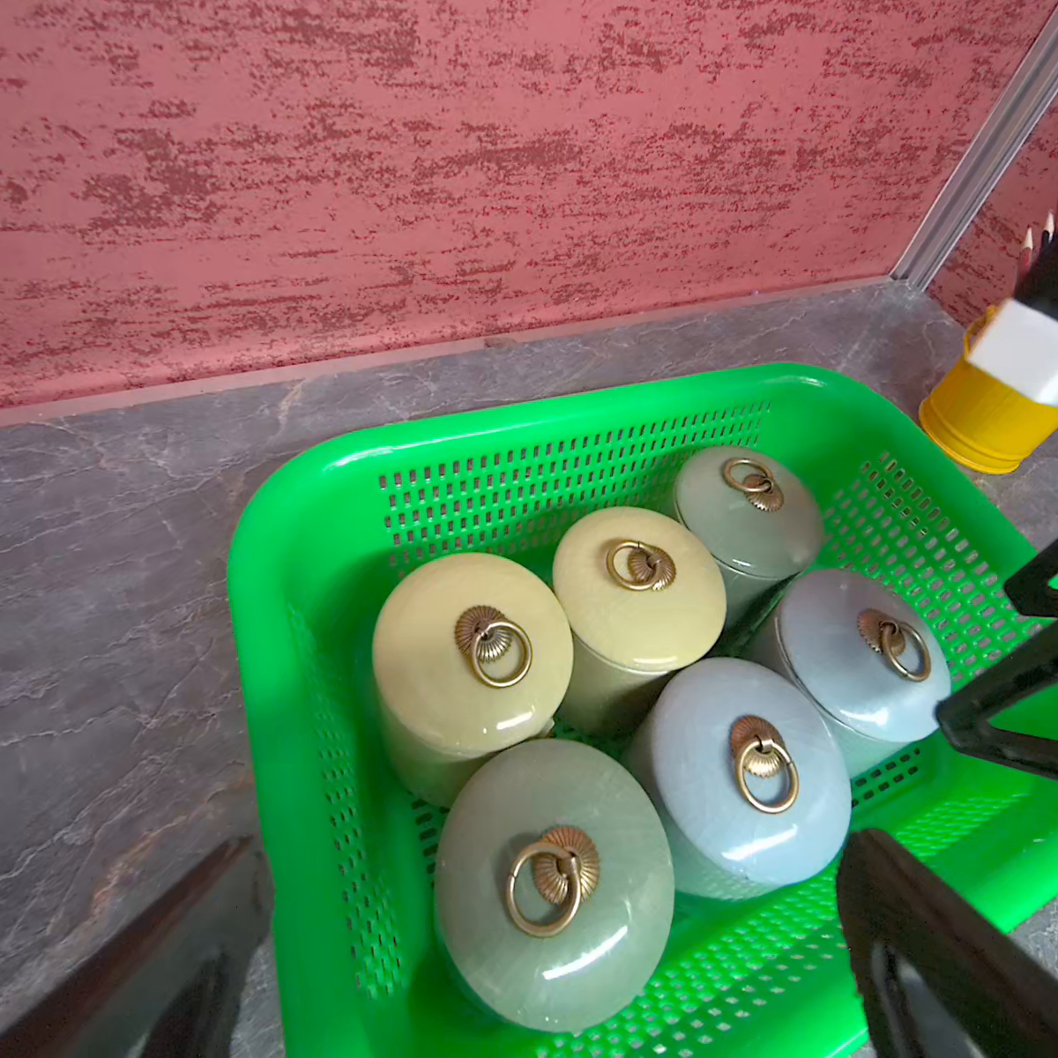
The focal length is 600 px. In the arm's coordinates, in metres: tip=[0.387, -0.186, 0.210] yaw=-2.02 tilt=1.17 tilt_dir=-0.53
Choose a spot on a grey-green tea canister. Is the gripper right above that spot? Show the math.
Grey-green tea canister: at (554, 881)
Spot straight below the gripper: (489, 949)
Gap right in the picture ≈ 0.018 m
Gap up in the picture ≈ 0.016 m
Picture right, in the arm's axes = (cos(yaw), sin(yaw)) = (cos(-2.02), sin(-2.02)) = (-0.434, -0.901)
Picture up, in the arm's axes = (-sin(yaw), cos(yaw)) = (0.901, -0.434)
Move = gap right × picture right + gap up × picture up = 0.018 × (-0.434, -0.901) + 0.016 × (0.901, -0.434) = (0.007, -0.023) m
Target = tip + move = (0.387, -0.186) + (0.007, -0.023) = (0.394, -0.209) m
Distance to move = √(0.007² + (-0.023)²) = 0.024 m
Lined up (within 0.02 m)? 0.024 ≥ 0.02, so no
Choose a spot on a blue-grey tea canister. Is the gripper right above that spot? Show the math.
Blue-grey tea canister: at (857, 650)
Spot straight below the gripper: (489, 949)
Gap right in the picture ≈ 0.158 m
Gap up in the picture ≈ 0.106 m
Picture right, in the arm's axes = (cos(yaw), sin(yaw)) = (cos(-2.02), sin(-2.02)) = (-0.434, -0.901)
Picture up, in the arm's axes = (-sin(yaw), cos(yaw)) = (0.901, -0.434)
Move = gap right × picture right + gap up × picture up = 0.158 × (-0.434, -0.901) + 0.106 × (0.901, -0.434) = (0.027, -0.188) m
Target = tip + move = (0.387, -0.186) + (0.027, -0.188) = (0.414, -0.374) m
Distance to move = √(0.027² + (-0.188)²) = 0.190 m
Lined up (within 0.02 m)? 0.190 ≥ 0.02, so no
